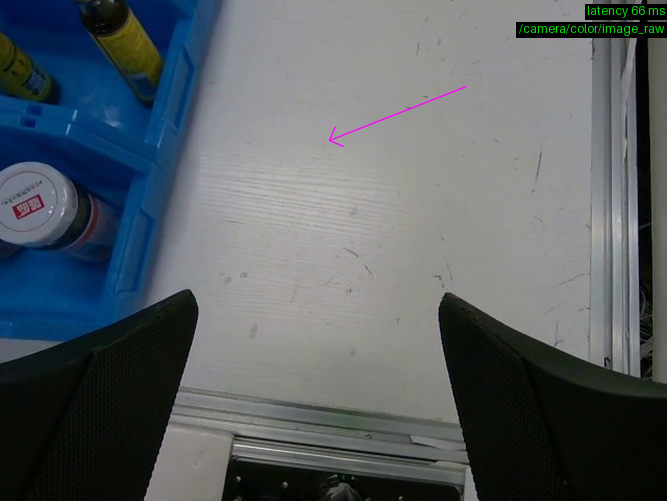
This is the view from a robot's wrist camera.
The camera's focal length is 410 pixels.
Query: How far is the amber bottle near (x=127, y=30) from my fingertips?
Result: 29.4 cm
